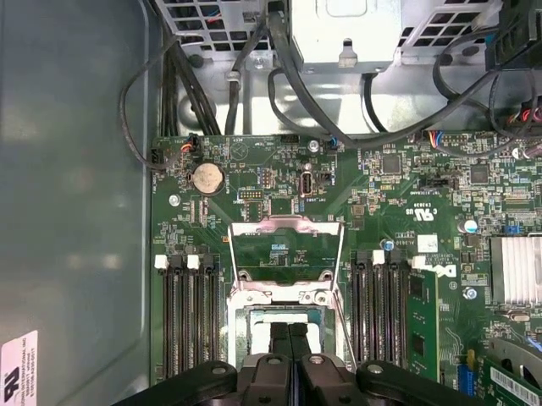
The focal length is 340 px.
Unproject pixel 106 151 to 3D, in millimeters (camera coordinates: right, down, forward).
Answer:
(-85, -29, 176)

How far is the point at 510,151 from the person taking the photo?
22.2cm

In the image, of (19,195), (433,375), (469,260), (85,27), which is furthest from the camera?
(469,260)

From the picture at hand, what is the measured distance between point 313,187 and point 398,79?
0.336ft

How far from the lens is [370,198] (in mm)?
224

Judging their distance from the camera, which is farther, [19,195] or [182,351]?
[182,351]

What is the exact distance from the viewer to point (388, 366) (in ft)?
0.361

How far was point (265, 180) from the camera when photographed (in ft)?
0.744

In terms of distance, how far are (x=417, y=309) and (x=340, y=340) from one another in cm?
5.2

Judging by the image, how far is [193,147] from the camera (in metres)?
0.214

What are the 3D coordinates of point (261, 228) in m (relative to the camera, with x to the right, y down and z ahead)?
(-0.005, 0.014, 0.221)

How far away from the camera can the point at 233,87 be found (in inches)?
9.61

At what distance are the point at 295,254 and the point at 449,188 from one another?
0.363 ft

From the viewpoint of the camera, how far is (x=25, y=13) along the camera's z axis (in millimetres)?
115

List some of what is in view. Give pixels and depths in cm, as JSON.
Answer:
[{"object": "cpu cover", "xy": [286, 227], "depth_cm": 22.3}, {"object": "green motherboard", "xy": [398, 194], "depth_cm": 22.3}, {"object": "finned heat sink", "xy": [516, 271], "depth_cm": 20.9}]

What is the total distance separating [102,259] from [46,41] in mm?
101

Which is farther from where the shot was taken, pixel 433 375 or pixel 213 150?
pixel 213 150

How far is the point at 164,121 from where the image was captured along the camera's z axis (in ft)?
0.798
